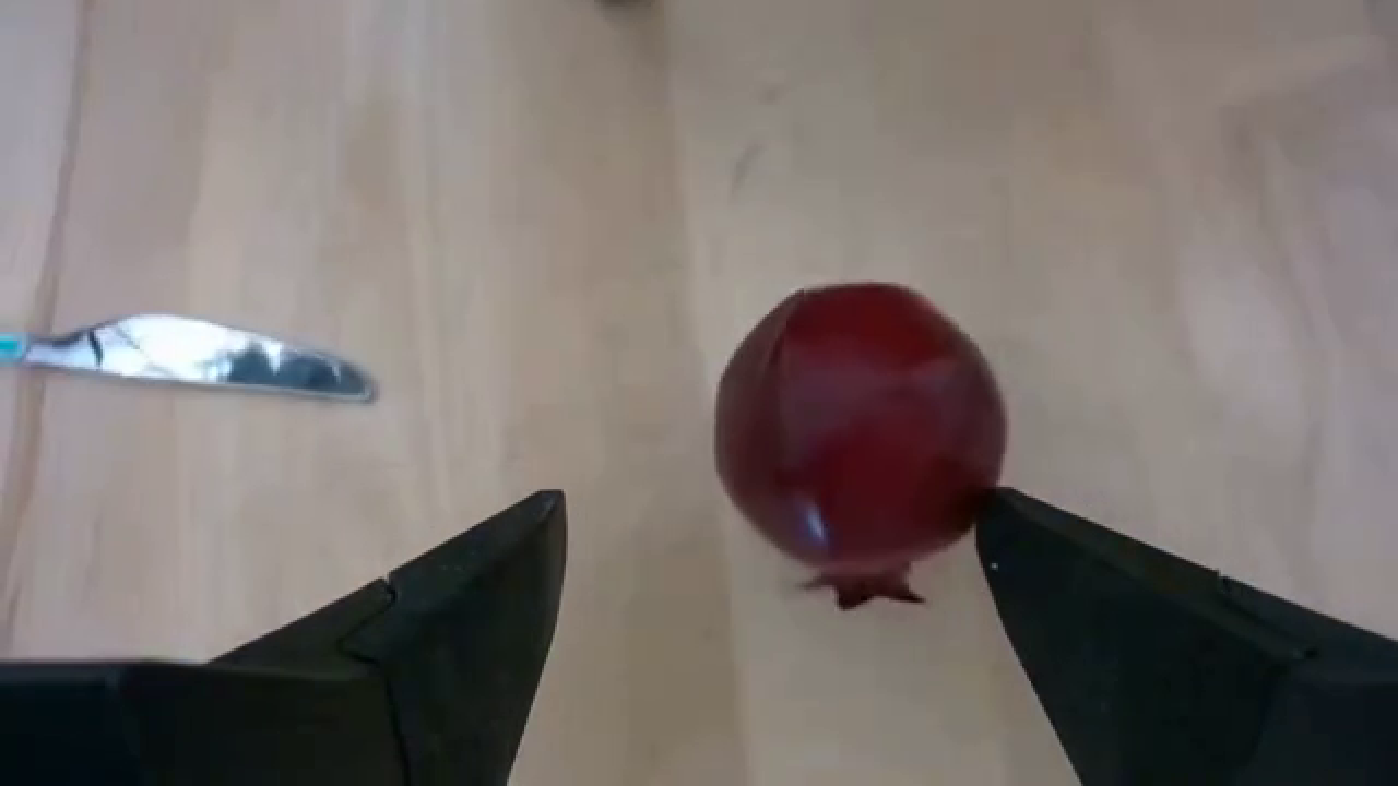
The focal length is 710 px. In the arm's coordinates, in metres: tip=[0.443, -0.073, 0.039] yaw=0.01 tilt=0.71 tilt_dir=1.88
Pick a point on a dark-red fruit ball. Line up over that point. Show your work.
Dark-red fruit ball: at (857, 429)
Where the gripper would land: (771, 516)
Offset right in the image ~ 0.014 m
Offset up in the image ~ 0.012 m
Image right, in the arm's axes = (cos(yaw), sin(yaw)) = (cos(0.01), sin(0.01)) = (1.000, 0.010)
Image up, in the arm's axes = (-sin(yaw), cos(yaw)) = (-0.010, 1.000)
Move = offset right * image right + offset up * image up = 0.014 * (1.000, 0.010) + 0.012 * (-0.010, 1.000) = (0.014, 0.012) m
New position = tip + move = (0.443, -0.073) + (0.014, 0.012) = (0.457, -0.061) m
Length of the move = sqrt(0.014**2 + 0.012**2) = 0.018 m
Lined up already (within 0.02 m)? 0.018 < 0.02, so yes
